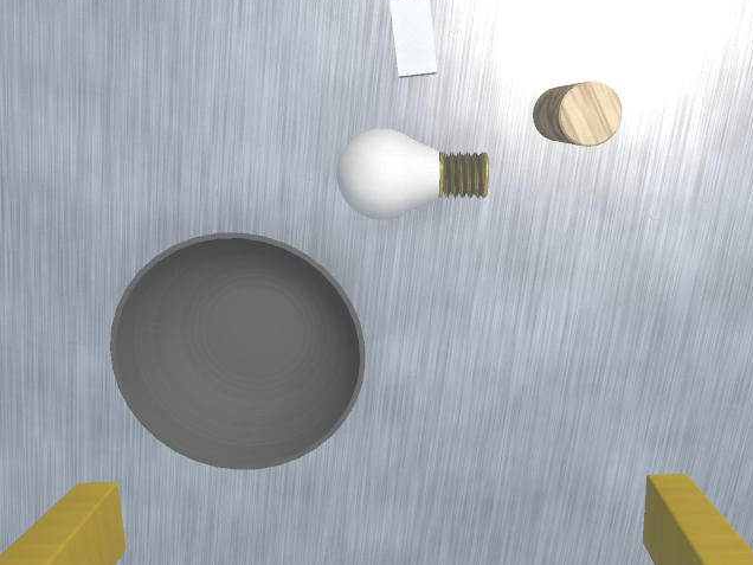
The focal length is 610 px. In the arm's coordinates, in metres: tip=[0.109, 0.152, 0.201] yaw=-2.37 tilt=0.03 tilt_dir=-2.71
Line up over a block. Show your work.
Block: at (413, 37)
Spot straight below the gripper: (397, 252)
Gap right in the picture ≈ 0.012 m
Gap up in the picture ≈ 0.120 m
Picture right, in the arm's axes = (cos(yaw), sin(yaw)) = (cos(-2.37), sin(-2.37)) = (-0.717, -0.697)
Picture up, in the arm's axes = (-sin(yaw), cos(yaw)) = (0.697, -0.717)
Move = gap right × picture right + gap up × picture up = 0.012 × (-0.717, -0.697) + 0.120 × (0.697, -0.717) = (0.075, -0.094) m
Target = tip + move = (0.109, 0.152) + (0.075, -0.094) = (0.184, 0.058) m
Length of the move = √(0.075² + (-0.094)²) = 0.120 m
Lined up before moving (within 0.02 m)? 0.120 ≥ 0.02, so no
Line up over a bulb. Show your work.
Bulb: at (404, 174)
Spot straight below the gripper: (397, 252)
Gap right in the picture ≈ 0.006 m
Gap up in the picture ≈ 0.050 m
Picture right, in the arm's axes = (cos(yaw), sin(yaw)) = (cos(-2.37), sin(-2.37)) = (-0.717, -0.697)
Picture up, in the arm's axes = (-sin(yaw), cos(yaw)) = (0.697, -0.717)
Move = gap right × picture right + gap up × picture up = 0.006 × (-0.717, -0.697) + 0.050 × (0.697, -0.717) = (0.031, -0.040) m
Target = tip + move = (0.109, 0.152) + (0.031, -0.040) = (0.140, 0.112) m
Length of the move = √(0.031² + (-0.040)²) = 0.051 m
Lined up before moving (within 0.02 m)? 0.051 ≥ 0.02, so no
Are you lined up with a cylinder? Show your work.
Cylinder: at (578, 114)
Spot straight below the gripper: (397, 252)
Gap right in the picture ≈ 0.089 m
Gap up in the picture ≈ 0.079 m
Picture right, in the arm's axes = (cos(yaw), sin(yaw)) = (cos(-2.37), sin(-2.37)) = (-0.717, -0.697)
Picture up, in the arm's axes = (-sin(yaw), cos(yaw)) = (0.697, -0.717)
Move = gap right × picture right + gap up × picture up = 0.089 × (-0.717, -0.697) + 0.079 × (0.697, -0.717) = (-0.009, -0.119) m
Target = tip + move = (0.109, 0.152) + (-0.009, -0.119) = (0.100, 0.033) m
Length of the move = √((-0.009)² + (-0.119)²) = 0.119 m
Lined up (within 0.02 m)? 0.119 ≥ 0.02, so no
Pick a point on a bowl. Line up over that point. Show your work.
Bowl: at (237, 351)
Spot straight below the gripper: (397, 252)
Gap right in the picture ≈ -0.098 m
Gap up in the picture ≈ -0.058 m
Picture right, in the arm's axes = (cos(yaw), sin(yaw)) = (cos(-2.37), sin(-2.37)) = (-0.717, -0.697)
Picture up, in the arm's axes = (-sin(yaw), cos(yaw)) = (0.697, -0.717)
Move = gap right × picture right + gap up × picture up = -0.098 × (-0.717, -0.697) + (-0.058) × (0.697, -0.717) = (0.030, 0.110) m
Target = tip + move = (0.109, 0.152) + (0.030, 0.110) = (0.139, 0.262) m
Length of the move = √(0.030² + 0.110²) = 0.114 m
Lined up before moving (within 0.02 m)? 0.114 ≥ 0.02, so no
